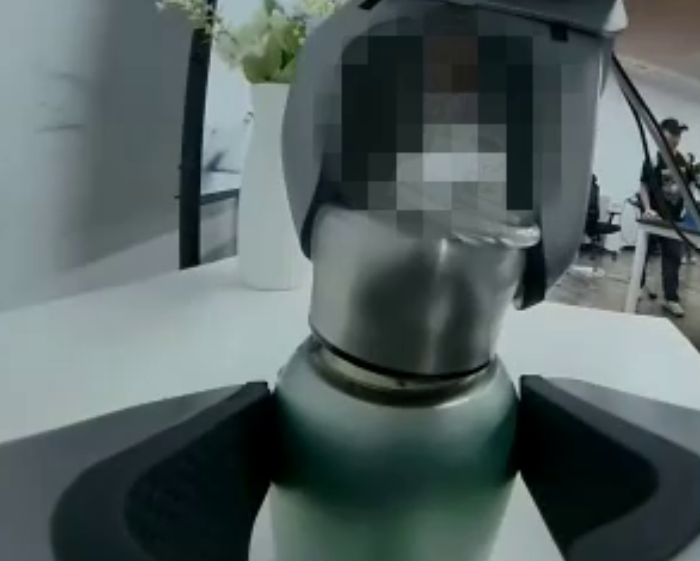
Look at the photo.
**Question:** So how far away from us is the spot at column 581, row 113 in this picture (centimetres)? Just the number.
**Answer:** 8.0

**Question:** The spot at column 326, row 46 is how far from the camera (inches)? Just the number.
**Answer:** 4.1

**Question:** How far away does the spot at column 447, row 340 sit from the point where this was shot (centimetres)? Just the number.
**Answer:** 8.6

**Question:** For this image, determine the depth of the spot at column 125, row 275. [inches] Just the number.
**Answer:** 38.8

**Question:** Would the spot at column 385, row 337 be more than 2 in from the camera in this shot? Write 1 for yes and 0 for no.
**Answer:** 1

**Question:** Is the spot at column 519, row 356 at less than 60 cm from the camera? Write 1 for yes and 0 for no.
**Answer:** 1

